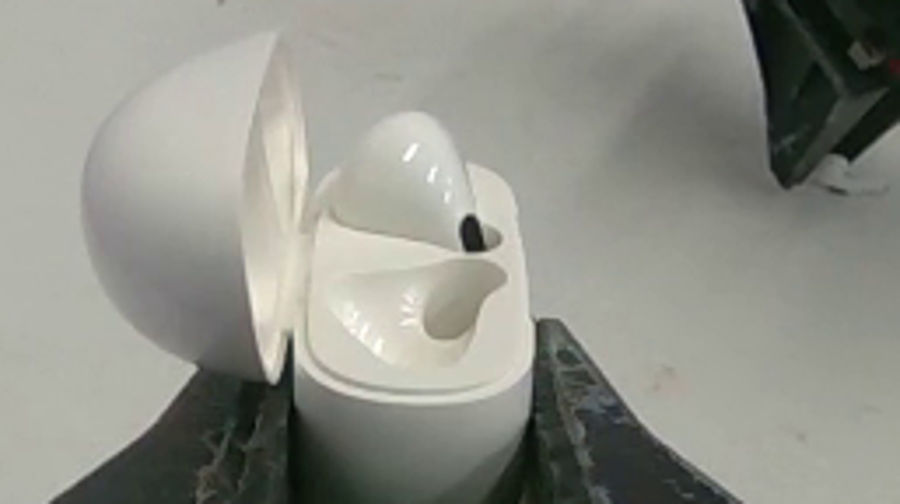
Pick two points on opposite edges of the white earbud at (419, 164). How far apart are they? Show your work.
Physical size ≈ 1.3 cm
Opposite edges: (404, 235), (430, 115)
Size in pixels = √((430 − 404)² + (235 − 115)²) = 123 px
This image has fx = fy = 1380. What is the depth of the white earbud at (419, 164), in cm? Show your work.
Distance = focal length × physical size / size in pixels = 1380 × 1.3 / 123 = 14.6 cm
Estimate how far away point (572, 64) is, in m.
0.64
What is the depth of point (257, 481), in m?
0.10
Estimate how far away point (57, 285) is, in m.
0.52
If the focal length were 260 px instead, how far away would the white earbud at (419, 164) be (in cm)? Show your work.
Distance = focal length × physical size / size in pixels = 260 × 1.3 / 123 = 2.7 cm
